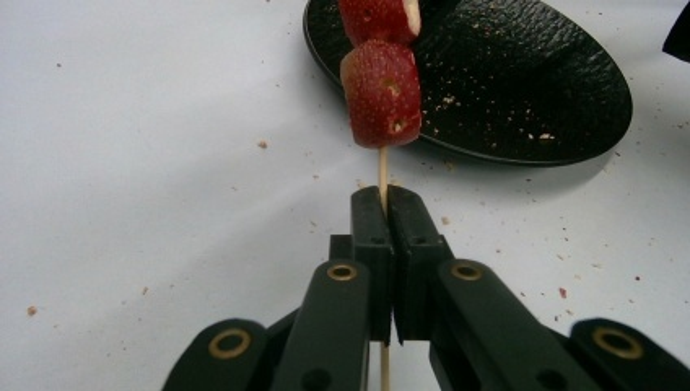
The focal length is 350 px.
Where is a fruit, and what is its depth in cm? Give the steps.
Pixel: (379, 77)
Edge pixels: (373, 39), (389, 144)
Size in pixels = √((389 − 373)² + (144 − 39)²) = 106 px
Actual size ≈ 2.8 cm
Distance = focal length × actual size ÷ size in pixels = 350 × 2.8 ÷ 106 = 9.2 cm
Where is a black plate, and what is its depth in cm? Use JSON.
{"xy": [528, 101], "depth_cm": 21.7}
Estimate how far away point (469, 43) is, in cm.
25.0
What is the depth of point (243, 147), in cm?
17.4
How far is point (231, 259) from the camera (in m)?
0.14
